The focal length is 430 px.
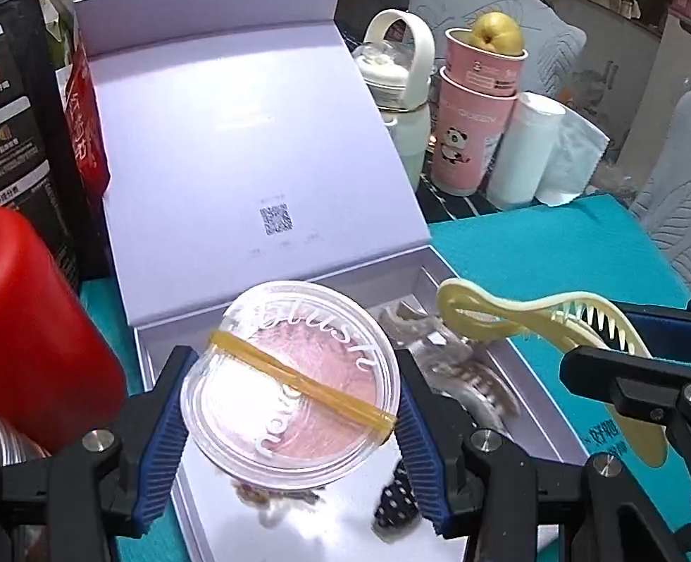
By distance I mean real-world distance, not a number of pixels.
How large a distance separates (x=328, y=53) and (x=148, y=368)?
0.942 feet

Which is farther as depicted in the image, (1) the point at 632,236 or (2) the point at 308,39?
(1) the point at 632,236

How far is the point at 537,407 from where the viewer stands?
25.7 cm

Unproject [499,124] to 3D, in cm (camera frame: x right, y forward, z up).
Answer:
(16.4, 40.8, 15.7)

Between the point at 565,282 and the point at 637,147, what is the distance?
5.326 ft

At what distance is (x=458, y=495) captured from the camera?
0.241ft

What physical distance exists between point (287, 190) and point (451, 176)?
0.790ft

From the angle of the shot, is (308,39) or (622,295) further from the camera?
(622,295)

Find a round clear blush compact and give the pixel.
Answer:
[292,388]

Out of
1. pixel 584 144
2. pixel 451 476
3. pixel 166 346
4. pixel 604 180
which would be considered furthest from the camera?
pixel 604 180

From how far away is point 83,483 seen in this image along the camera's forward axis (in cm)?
6.1

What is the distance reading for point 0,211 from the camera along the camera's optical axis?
16.9 cm

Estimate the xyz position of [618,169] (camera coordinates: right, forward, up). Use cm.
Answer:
(118.0, 153.6, 43.5)

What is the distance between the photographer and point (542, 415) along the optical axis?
9.98 inches

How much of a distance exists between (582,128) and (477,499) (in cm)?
46.1

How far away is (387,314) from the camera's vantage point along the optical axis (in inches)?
12.83

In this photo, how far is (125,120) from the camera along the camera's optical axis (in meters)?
0.265

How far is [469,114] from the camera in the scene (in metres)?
0.400
